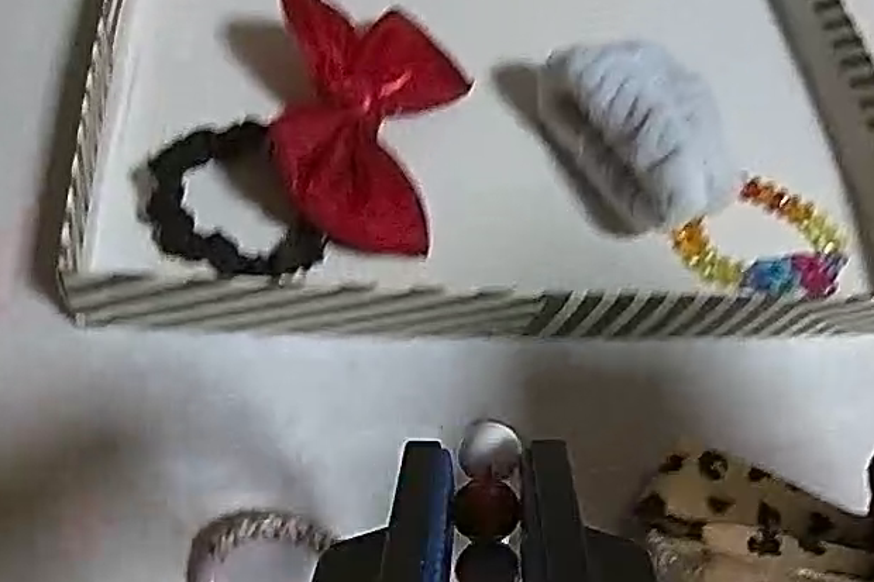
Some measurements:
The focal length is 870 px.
### Suppose the planner flips the frame vertically. Which side, left or right, holds the pale blue fluffy scrunchie near [632, 116]?
Right.

### In a per-half count of items, which half's total, left or right, does the pale blue fluffy scrunchie near [632, 116] not add to?
Left.

